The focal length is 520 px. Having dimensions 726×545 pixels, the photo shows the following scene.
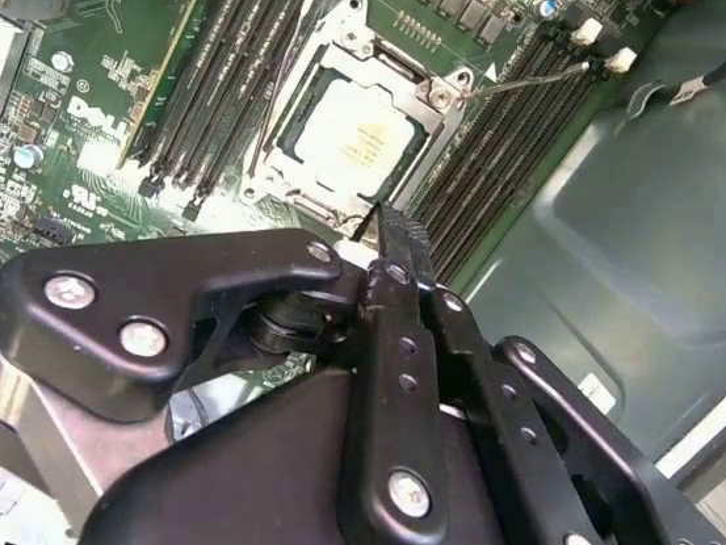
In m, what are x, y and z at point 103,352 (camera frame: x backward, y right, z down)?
(-0.067, -0.034, 0.010)

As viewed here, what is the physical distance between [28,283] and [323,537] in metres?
0.052

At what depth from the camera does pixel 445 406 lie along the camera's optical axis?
0.331ft

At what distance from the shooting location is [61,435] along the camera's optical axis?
0.066m

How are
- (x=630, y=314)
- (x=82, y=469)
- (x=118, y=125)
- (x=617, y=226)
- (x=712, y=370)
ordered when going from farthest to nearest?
1. (x=118, y=125)
2. (x=617, y=226)
3. (x=630, y=314)
4. (x=712, y=370)
5. (x=82, y=469)

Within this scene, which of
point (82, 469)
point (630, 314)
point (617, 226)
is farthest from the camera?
point (617, 226)

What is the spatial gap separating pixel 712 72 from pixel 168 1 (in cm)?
21.2

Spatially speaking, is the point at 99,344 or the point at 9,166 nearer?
the point at 99,344

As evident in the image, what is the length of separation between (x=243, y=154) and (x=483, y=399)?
178 millimetres

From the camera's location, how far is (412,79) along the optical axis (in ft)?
0.742

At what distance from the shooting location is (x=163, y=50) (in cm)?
21.6

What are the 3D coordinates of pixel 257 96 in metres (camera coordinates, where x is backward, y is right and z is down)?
(-0.225, -0.046, -0.077)

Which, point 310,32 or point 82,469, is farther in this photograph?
point 310,32

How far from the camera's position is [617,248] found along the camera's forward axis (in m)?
0.196

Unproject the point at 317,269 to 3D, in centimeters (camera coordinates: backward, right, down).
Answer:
(-11.4, -1.0, -0.1)

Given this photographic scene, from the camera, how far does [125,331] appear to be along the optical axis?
0.071m

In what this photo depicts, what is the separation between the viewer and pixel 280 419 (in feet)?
0.252

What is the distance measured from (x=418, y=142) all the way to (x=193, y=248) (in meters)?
0.162

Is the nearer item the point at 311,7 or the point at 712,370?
the point at 712,370

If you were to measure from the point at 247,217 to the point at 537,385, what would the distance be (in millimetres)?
172

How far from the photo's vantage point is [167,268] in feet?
0.286

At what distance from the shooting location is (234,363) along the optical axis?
0.106m

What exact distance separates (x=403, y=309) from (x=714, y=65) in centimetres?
16.9
